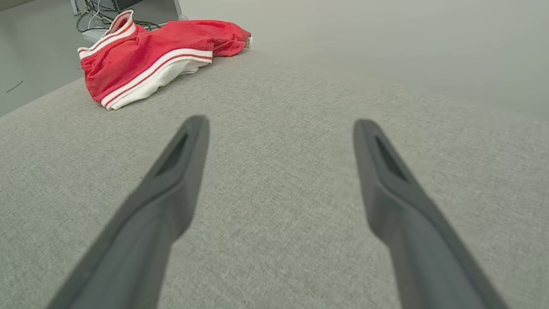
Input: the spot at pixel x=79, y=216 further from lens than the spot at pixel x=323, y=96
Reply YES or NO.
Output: NO
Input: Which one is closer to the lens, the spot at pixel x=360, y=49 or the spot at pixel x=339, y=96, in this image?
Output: the spot at pixel x=339, y=96
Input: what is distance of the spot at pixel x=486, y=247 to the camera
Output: 8.7 in
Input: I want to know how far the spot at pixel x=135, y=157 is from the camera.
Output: 13.3 in
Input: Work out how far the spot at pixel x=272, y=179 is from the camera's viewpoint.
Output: 11.4 in
